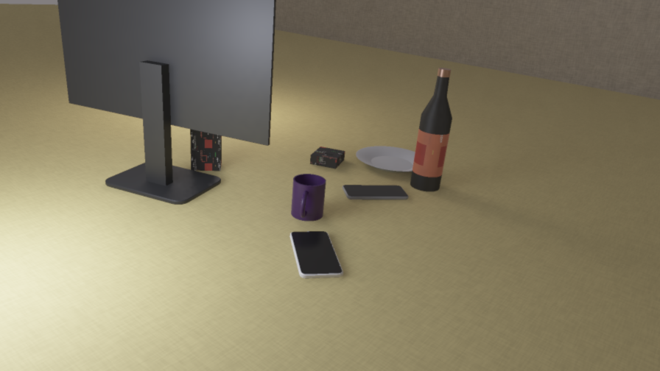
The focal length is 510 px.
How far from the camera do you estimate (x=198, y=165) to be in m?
1.268

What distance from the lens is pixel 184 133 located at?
1.539 metres

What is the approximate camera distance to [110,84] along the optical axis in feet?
3.744

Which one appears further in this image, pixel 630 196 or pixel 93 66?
pixel 630 196

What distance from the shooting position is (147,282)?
0.815 m

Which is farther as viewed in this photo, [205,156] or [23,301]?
[205,156]

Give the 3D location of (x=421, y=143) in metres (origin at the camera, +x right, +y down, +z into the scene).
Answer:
(0.225, -0.102, 1.244)

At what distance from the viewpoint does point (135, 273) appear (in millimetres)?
835

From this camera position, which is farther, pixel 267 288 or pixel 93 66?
pixel 93 66

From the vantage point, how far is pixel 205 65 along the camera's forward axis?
1034mm

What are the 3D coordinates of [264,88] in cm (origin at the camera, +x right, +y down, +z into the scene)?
(-12.9, -19.2, 100.1)

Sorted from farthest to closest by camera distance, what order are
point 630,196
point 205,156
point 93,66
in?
point 630,196 > point 205,156 > point 93,66

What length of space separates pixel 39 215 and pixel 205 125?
36.6 centimetres

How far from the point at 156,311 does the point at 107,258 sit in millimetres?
185

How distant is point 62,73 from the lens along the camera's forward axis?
7.026 ft

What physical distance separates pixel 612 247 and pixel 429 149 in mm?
449

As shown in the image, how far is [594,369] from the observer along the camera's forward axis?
2.344 ft

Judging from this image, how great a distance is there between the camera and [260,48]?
97.7 cm

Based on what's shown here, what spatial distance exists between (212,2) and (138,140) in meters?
0.607

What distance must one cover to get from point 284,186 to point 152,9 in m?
0.483

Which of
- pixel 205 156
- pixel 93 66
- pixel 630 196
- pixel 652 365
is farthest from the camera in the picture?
pixel 630 196

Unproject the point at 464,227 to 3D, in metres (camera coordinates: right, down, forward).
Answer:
(0.294, 0.091, 1.106)

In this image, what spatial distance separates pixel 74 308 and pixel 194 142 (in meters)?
0.582
